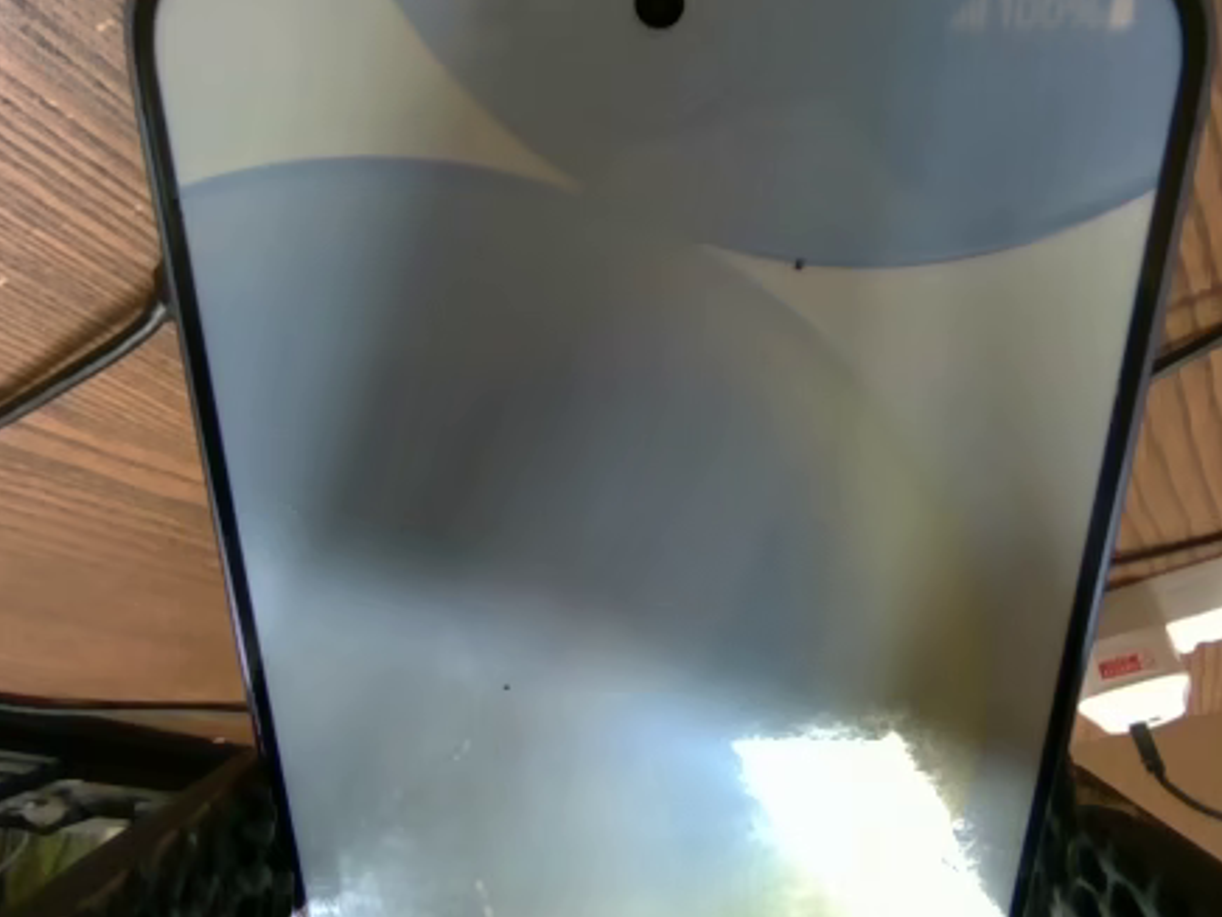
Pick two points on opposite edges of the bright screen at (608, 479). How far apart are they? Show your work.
Physical size ≈ 7.3 cm
Edges: (217, 479), (1125, 479)
Size in the image = 1125 - 217 = 908 px
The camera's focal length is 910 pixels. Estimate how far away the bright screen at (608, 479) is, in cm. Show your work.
Distance from the camera = focal length * physical size / size in the image = 910 * 7.3 / 908 = 7.3 cm
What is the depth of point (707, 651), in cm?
8.0
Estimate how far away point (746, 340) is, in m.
0.069
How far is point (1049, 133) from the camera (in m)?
0.063
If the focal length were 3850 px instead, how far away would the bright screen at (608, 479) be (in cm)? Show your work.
Distance from the camera = focal length * physical size / size in the image = 3850 * 7.3 / 908 = 31.0 cm
